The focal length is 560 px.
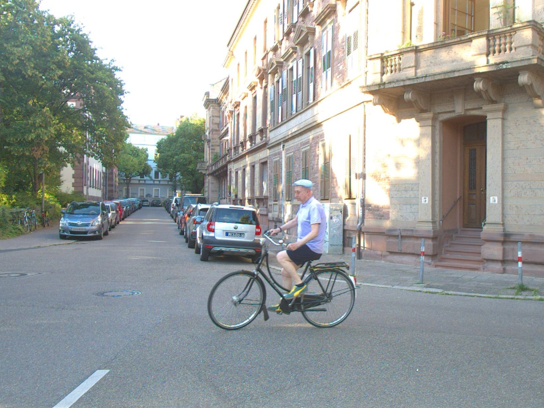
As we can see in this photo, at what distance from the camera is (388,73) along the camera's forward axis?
1537 centimetres

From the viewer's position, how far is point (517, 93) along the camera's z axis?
1360 cm

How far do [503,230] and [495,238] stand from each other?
0.96 feet

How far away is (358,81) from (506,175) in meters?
6.01

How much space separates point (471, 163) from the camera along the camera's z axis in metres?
16.2

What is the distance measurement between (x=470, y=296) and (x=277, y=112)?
67.5 feet

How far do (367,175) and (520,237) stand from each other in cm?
504

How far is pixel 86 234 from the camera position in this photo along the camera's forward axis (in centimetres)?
2475

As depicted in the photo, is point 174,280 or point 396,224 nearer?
point 174,280

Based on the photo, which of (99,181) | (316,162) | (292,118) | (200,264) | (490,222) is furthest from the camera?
(99,181)

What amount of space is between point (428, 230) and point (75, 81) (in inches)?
1007

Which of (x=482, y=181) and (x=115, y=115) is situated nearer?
(x=482, y=181)

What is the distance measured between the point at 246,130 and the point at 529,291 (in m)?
30.1

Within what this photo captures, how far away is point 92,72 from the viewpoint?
108ft

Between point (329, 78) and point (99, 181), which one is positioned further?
point (99, 181)

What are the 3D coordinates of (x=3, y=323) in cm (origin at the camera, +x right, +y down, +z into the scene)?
(-335, 142, 722)

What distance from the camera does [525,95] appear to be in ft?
44.2

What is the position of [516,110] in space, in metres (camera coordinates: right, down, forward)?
(6.02, -2.20, 13.64)

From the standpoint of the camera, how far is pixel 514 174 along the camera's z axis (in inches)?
535

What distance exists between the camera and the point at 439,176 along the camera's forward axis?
15256 millimetres

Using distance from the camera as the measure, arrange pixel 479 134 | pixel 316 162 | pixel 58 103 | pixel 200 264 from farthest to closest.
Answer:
1. pixel 58 103
2. pixel 316 162
3. pixel 479 134
4. pixel 200 264

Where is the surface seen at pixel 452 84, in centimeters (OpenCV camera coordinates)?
(466, -294, 1438)

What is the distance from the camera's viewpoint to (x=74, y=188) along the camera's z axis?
5655cm
